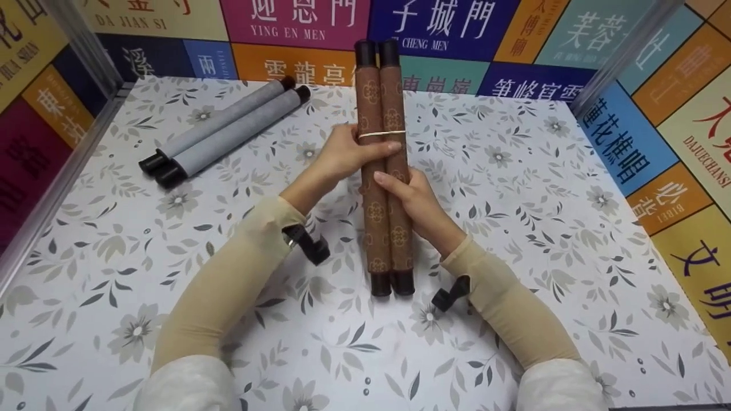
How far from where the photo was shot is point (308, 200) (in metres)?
0.386

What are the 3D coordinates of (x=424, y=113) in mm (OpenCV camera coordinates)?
(163, -238, 740)

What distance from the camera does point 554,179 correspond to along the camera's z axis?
2.173 feet

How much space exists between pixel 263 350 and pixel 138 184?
38.8cm

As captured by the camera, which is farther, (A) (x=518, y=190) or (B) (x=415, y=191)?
(A) (x=518, y=190)

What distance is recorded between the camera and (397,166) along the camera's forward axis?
44.1 centimetres

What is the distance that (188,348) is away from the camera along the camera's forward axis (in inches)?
12.57

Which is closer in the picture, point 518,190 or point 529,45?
point 518,190

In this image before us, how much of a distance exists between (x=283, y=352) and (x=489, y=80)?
30.54 inches

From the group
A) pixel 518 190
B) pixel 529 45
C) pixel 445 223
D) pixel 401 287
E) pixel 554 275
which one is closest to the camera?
pixel 445 223

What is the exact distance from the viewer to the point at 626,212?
2.074ft

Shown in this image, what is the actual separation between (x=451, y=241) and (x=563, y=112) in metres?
0.638

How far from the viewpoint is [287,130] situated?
2.185 feet

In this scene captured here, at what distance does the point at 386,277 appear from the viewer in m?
0.464

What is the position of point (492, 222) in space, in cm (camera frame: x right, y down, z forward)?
(25.9, 2.4, 58.1)

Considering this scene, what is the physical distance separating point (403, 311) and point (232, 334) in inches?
9.96

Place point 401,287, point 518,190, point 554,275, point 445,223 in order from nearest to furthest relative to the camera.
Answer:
1. point 445,223
2. point 401,287
3. point 554,275
4. point 518,190

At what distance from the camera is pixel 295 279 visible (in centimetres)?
47.9

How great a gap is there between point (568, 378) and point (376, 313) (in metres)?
0.248

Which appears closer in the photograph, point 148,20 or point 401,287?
point 401,287

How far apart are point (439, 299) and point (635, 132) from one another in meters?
0.654

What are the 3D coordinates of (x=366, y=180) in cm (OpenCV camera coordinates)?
(1.2, -4.4, 44.3)

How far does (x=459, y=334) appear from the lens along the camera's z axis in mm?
459
